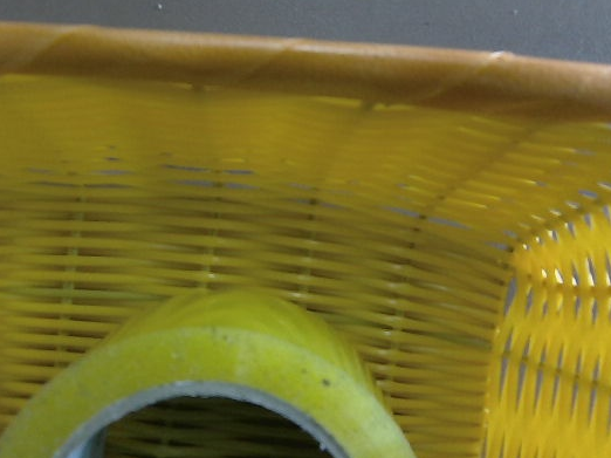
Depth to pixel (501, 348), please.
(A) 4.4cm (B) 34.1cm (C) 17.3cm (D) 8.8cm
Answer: (C) 17.3cm
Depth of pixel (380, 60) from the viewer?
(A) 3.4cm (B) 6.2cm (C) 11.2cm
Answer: (C) 11.2cm
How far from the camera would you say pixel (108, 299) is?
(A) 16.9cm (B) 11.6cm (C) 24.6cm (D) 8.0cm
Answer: (A) 16.9cm
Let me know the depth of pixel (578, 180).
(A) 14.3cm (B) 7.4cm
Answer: (A) 14.3cm
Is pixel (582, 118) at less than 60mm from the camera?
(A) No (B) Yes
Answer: (A) No
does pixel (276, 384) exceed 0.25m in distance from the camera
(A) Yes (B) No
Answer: (B) No
